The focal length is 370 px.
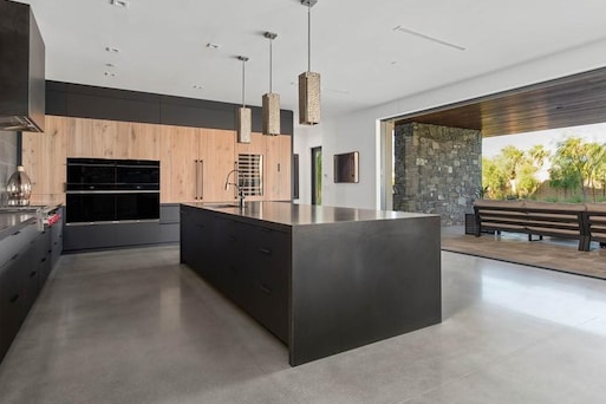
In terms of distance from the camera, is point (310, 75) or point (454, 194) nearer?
point (310, 75)

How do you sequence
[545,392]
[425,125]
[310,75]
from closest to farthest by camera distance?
[545,392], [310,75], [425,125]

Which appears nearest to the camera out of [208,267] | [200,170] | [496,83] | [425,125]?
[208,267]

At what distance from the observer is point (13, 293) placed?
2.27 meters

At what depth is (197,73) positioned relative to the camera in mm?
5170

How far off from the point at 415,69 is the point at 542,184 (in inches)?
281

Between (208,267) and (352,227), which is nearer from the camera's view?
(352,227)

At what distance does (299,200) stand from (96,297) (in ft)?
28.0

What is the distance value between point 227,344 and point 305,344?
57cm

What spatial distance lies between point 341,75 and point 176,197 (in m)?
3.41

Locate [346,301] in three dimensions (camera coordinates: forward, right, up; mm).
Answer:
(2247, 264, -599)

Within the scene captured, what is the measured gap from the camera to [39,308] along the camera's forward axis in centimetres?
306

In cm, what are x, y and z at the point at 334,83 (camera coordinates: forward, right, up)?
(570, 50, 185)

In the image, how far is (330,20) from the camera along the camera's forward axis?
350 cm

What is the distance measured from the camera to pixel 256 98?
660 cm

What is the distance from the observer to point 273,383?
1.90 meters

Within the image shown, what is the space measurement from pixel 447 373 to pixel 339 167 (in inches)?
257

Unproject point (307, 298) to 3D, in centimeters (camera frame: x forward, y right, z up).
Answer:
(211, 3, -54)

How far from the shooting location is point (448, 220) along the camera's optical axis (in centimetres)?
893

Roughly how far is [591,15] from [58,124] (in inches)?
264

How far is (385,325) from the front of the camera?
2.42m

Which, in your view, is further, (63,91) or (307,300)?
(63,91)

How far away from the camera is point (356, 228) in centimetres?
226
